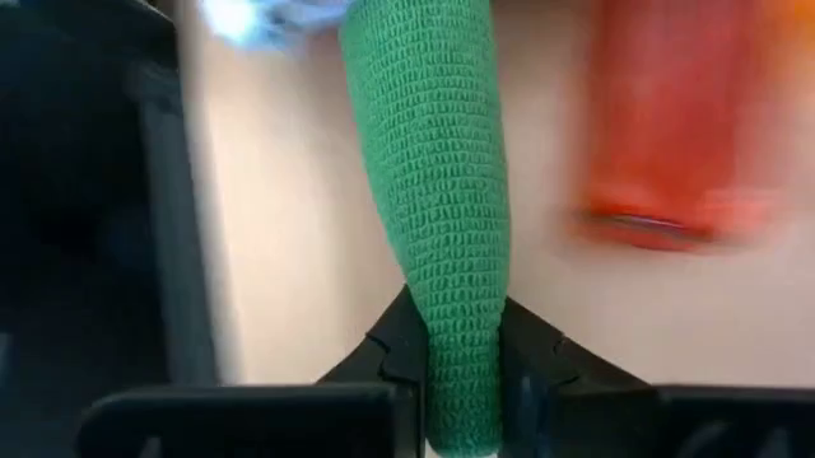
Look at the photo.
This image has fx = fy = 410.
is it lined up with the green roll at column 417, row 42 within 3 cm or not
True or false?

False.

